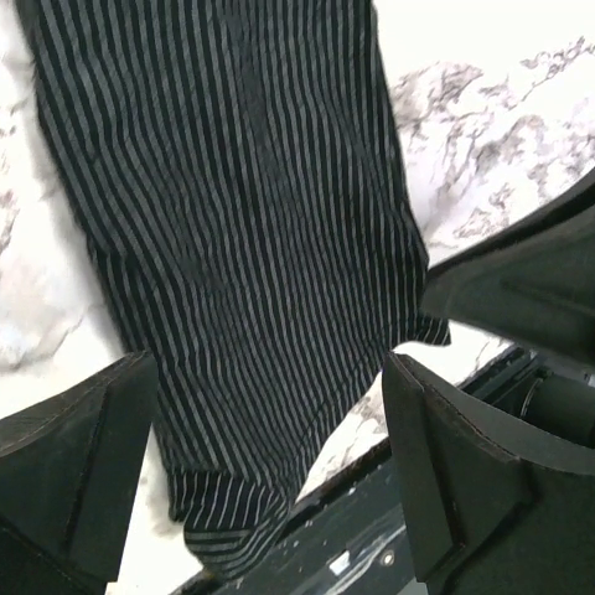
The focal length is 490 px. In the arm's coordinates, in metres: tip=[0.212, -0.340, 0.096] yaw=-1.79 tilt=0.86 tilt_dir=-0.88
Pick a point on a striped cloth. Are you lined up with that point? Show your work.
Striped cloth: pixel (221, 135)
Where the gripper would land, going straight down: (176, 317)
Offset right in the image ~ 0.023 m
Offset up in the image ~ 0.075 m
Image right, in the arm's axes = (cos(yaw), sin(yaw)) = (cos(-1.79), sin(-1.79)) = (-0.217, -0.976)
Image up, in the arm's axes = (-sin(yaw), cos(yaw)) = (0.976, -0.217)
Move = offset right * image right + offset up * image up = 0.023 * (-0.217, -0.976) + 0.075 * (0.976, -0.217) = (0.068, -0.039) m
Target = tip + move = (0.212, -0.340) + (0.068, -0.039) = (0.280, -0.379) m
Distance to move = sqrt(0.068**2 + (-0.039)**2) = 0.078 m
Lined up (within 0.02 m)? 0.078 >= 0.02, so no
